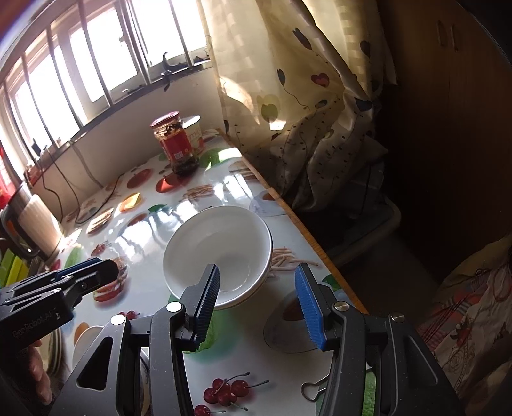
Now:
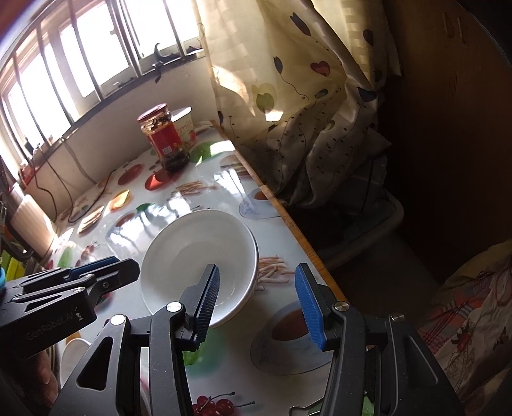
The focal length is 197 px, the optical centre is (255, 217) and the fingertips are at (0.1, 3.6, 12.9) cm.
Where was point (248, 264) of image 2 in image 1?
[263, 253]
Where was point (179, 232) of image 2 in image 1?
[198, 226]
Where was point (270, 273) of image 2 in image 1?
[279, 262]
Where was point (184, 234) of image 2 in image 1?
[203, 227]
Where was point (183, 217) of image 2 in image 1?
[201, 213]
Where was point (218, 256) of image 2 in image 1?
[234, 247]
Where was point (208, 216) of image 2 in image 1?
[225, 211]
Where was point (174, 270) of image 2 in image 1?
[193, 260]
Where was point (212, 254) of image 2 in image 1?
[229, 245]
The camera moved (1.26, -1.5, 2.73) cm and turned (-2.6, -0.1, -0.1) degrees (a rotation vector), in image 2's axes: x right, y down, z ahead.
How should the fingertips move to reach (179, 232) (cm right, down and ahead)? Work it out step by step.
Match in image 1: (198, 226)
Lens distortion: too large to triangulate
Estimated depth ≈ 18.2 cm
Right of the camera ≈ -7.5 cm
Down from the camera ≈ 1.4 cm
Offset = (right, down, depth) − fingertips = (-7.5, 1.4, 18.2) − (0.1, 3.6, 12.9) = (-7.6, -2.2, 5.3) cm
Would closing now pinch that exact spot? no
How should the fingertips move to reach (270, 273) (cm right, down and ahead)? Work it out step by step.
Match in image 1: (279, 262)
Lens distortion: small
With the camera's turn undone = (279, 262) rotated by (2.6, 0.1, 0.1) degrees = (279, 253)
Disparity in y = 253 − 273 = -20 px
Pixels from centre = 253 − 217 = 36 px
Depth = (focal length × move down − pixels from centre × move ahead) / disparity = (197 × (-1.5) − 36 × 2.73) / (-20) = (-295.5 − 98.28) / (-20) = -393.78 / (-20) = 19.7 cm
Right of the camera = (x − centre x) × depth / focal length = (270 − 255) × 19.7 / 197 = 1.5 cm
Down from the camera = (y − centre y) × depth / focal length = (273 − 217) × 19.7 / 197 = 5.6 cm
Offset = (right, down, depth) − fingertips = (1.5, 5.6, 19.7) − (0.1, 3.6, 12.9) = (1.4, 2.0, 6.8) cm
Would closing now pinch that exact spot? no
